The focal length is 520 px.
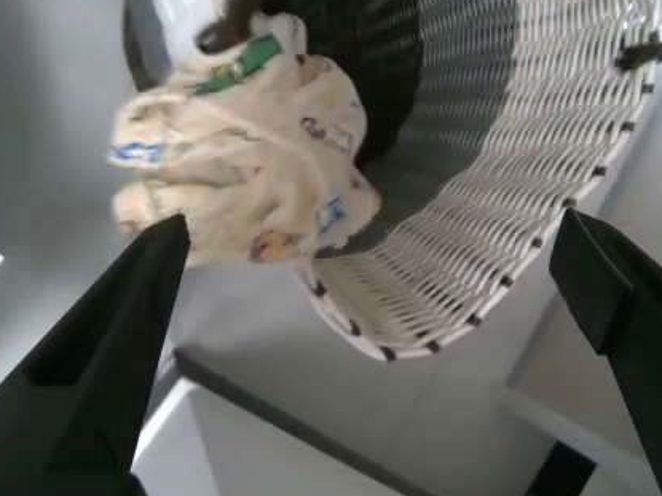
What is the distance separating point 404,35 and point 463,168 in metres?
0.224

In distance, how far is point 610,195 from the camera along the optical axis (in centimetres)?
102.3

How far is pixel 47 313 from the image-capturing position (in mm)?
657

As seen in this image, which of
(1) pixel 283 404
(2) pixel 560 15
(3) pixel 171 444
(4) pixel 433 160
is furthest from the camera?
(1) pixel 283 404

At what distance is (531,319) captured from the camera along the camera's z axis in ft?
3.301

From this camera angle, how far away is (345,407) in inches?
33.97

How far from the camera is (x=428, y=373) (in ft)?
3.030

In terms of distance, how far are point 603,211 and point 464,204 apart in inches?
28.67

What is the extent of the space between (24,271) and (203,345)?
0.250 m

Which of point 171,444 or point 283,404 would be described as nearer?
point 171,444

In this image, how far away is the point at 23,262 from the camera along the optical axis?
0.635m

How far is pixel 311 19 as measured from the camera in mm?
649

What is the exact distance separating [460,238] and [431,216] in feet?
0.171

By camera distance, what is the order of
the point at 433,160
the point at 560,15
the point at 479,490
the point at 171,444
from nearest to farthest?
the point at 560,15 → the point at 433,160 → the point at 171,444 → the point at 479,490

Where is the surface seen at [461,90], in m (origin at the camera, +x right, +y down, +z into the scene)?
(0.135, -0.163, 0.527)

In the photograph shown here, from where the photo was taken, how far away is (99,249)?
0.667 meters

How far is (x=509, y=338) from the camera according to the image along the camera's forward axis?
39.10 inches

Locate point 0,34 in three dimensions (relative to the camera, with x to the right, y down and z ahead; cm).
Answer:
(-37.8, -24.5, 58.1)

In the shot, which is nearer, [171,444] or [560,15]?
[560,15]

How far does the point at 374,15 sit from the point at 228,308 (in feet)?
1.448

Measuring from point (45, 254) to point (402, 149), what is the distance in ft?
1.507

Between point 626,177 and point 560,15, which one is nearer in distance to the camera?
point 560,15

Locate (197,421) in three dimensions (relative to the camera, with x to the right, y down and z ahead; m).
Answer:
(-0.165, 0.214, 0.638)
